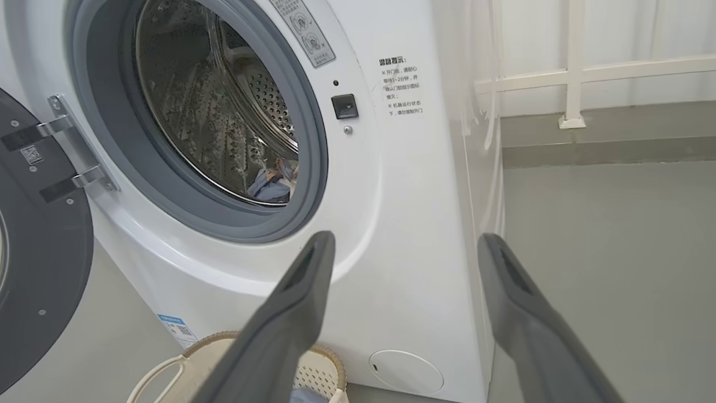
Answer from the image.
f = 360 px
does the camera sit more than 200cm from the surface at <617, 81>
Return a boolean. false
does the camera sit more than 80cm from the surface at <121, 21>
Return a boolean. false
does the camera sit more than 14cm from the surface at <396, 148>
Return a boolean. true
does the camera sit more than 20cm from the surface at <88, 124>
Return a boolean. true
does the camera sit more than 70cm from the surface at <375, 372>
Return a boolean. false
